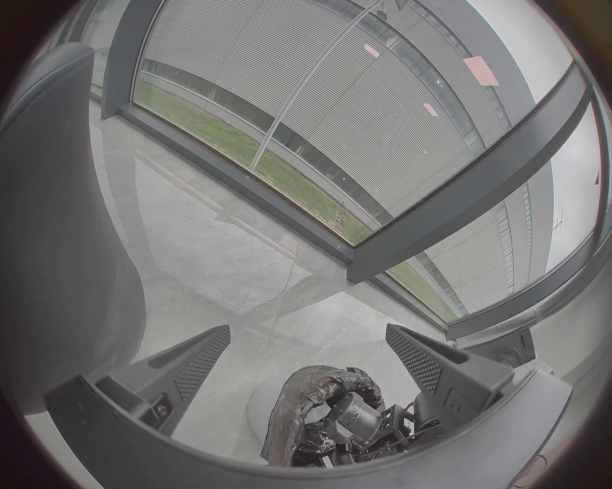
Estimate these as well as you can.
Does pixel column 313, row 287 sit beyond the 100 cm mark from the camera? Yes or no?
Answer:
No
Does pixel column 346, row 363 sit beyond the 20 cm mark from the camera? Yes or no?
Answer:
Yes
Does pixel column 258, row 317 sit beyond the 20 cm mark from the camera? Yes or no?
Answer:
Yes
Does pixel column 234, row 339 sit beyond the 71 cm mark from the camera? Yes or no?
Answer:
No
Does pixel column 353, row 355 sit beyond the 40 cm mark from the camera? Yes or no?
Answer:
Yes
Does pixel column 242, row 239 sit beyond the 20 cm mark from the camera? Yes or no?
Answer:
Yes
